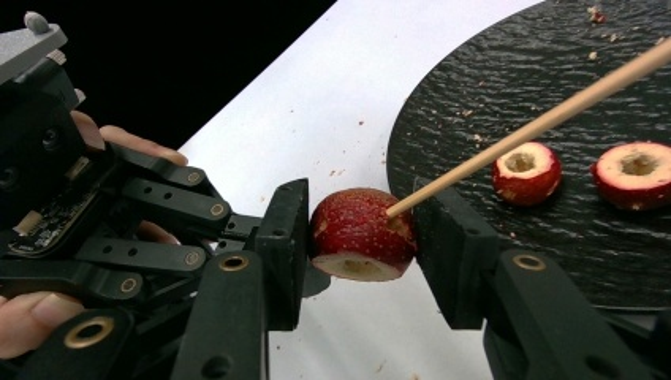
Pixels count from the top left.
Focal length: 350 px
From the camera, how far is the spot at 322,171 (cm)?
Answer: 29.0
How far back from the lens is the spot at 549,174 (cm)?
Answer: 15.6
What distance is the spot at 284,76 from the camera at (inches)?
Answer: 17.6
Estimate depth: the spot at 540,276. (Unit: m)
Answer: 0.063
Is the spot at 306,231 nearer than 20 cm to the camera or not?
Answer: yes
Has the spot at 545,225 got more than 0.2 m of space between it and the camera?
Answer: no
